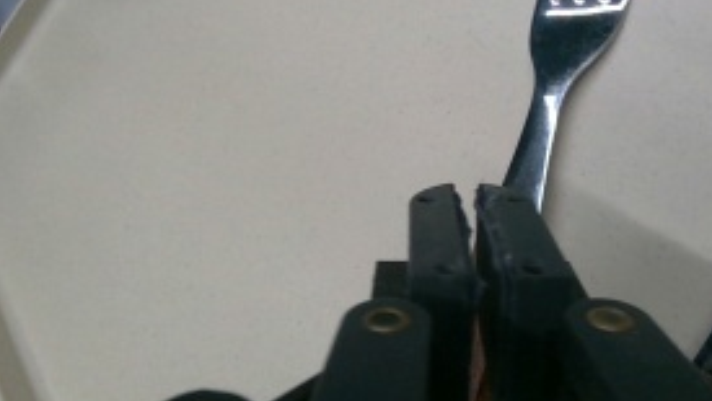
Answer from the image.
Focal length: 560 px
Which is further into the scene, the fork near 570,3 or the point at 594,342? The fork near 570,3.
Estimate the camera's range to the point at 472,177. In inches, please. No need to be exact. Approx. 6 inches.
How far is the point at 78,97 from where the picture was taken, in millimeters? Approx. 282 millimeters.
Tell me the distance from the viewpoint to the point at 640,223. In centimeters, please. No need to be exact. Approx. 12 centimeters.
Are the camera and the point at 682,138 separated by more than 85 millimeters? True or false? True.
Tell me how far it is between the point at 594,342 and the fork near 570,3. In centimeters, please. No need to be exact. Approx. 11 centimeters.
